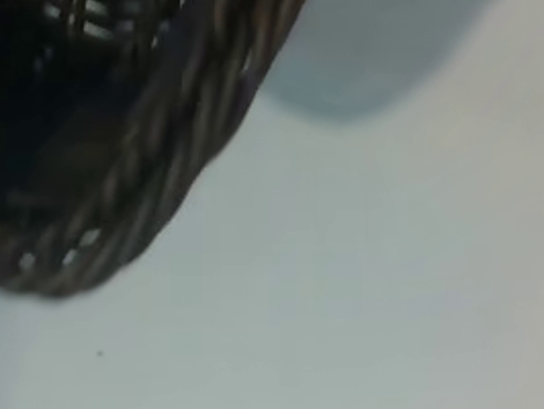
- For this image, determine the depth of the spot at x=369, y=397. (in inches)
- 11.0 inches.
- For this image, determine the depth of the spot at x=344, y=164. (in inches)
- 10.9 inches.
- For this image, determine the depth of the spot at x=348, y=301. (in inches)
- 11.0 inches.
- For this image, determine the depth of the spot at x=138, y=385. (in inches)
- 11.3 inches.
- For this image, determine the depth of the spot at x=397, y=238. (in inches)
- 10.9 inches.
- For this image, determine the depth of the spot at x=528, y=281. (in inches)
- 10.8 inches.
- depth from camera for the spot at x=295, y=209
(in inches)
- 11.0 inches.
